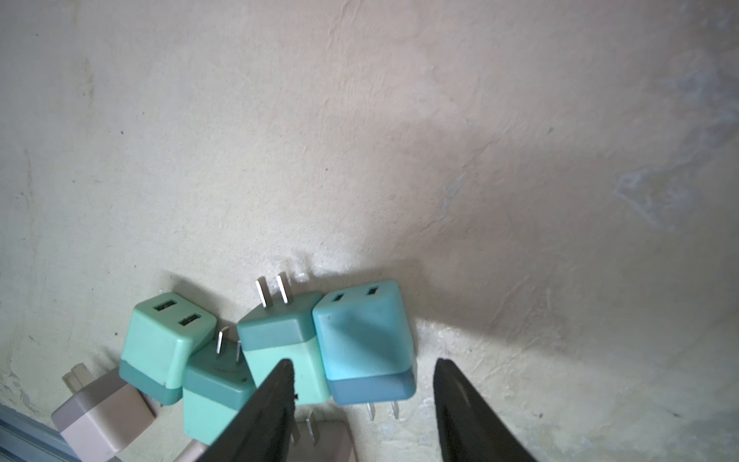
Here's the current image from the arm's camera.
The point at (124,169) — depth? 6.4 inches or so.
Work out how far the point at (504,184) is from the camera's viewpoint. 4.7 inches, roughly.
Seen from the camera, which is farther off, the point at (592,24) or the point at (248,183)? The point at (248,183) is farther.
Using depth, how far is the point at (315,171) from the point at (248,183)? 1.6 inches
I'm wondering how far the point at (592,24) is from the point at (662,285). About 4.2 inches apart.
